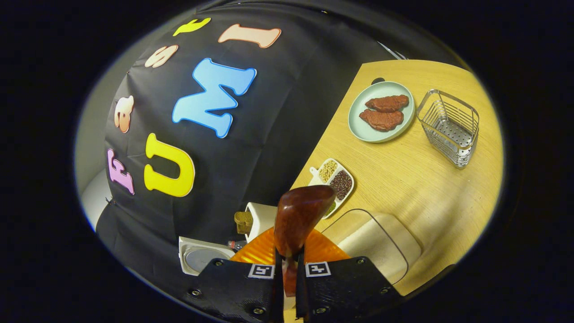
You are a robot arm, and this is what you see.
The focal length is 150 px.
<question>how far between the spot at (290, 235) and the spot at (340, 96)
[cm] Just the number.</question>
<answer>65</answer>
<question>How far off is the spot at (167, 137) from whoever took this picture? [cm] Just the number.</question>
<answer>48</answer>
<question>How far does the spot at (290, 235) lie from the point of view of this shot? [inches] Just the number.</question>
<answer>3</answer>
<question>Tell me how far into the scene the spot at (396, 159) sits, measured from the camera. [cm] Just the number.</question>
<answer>24</answer>
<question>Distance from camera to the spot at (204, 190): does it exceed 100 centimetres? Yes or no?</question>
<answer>No</answer>
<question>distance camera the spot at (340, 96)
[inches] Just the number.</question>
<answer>22</answer>
